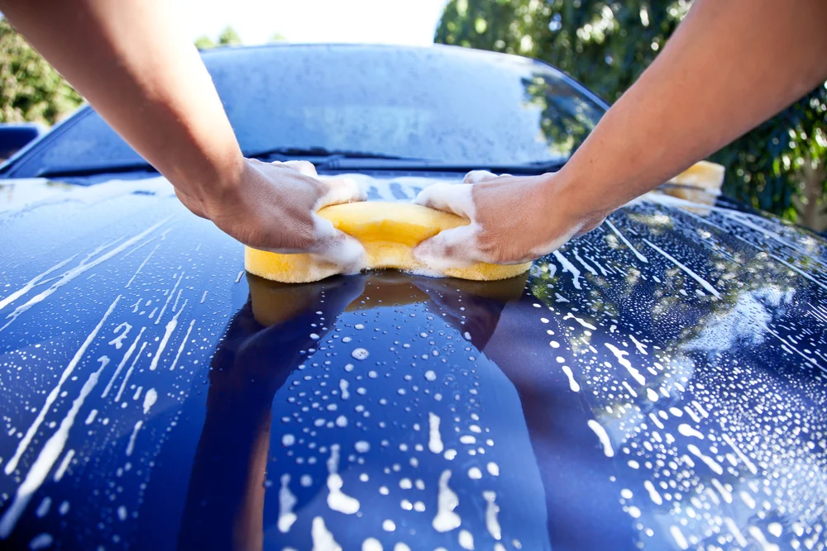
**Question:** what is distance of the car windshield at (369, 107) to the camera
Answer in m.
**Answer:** 1.367 m

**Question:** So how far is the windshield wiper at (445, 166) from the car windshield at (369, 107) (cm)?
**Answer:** 26.6 cm

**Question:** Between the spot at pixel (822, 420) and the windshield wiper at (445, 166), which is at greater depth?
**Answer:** the windshield wiper at (445, 166)

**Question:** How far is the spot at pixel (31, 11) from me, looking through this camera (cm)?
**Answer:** 51.7 cm

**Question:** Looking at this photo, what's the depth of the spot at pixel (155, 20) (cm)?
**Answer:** 55.4 cm

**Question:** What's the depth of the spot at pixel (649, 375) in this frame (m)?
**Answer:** 0.660 m

